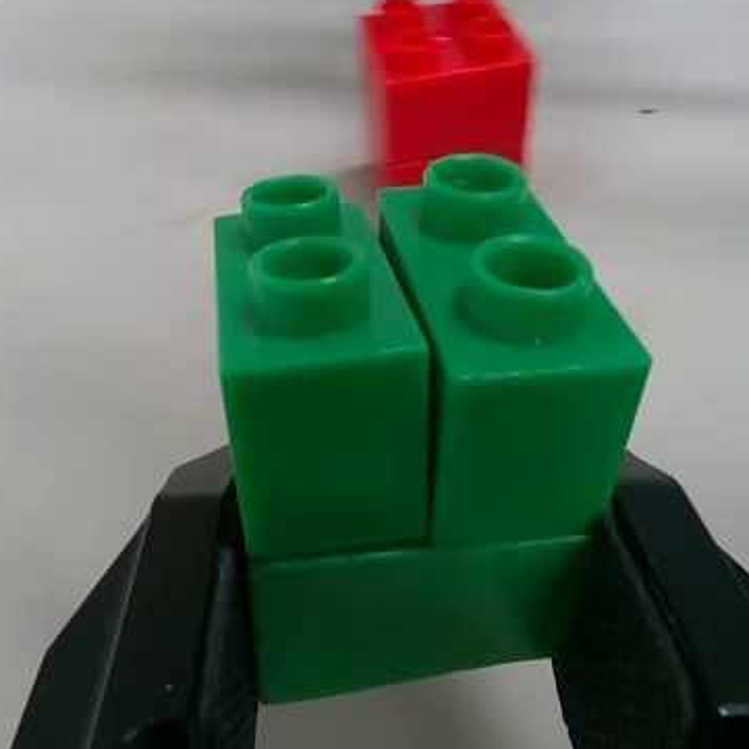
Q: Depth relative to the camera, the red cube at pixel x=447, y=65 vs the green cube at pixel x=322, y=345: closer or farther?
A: Farther
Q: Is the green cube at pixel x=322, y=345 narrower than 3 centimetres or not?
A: Yep
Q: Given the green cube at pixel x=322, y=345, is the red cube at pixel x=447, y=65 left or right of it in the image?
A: Right
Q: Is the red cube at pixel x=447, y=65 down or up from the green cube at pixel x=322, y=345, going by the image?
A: Up
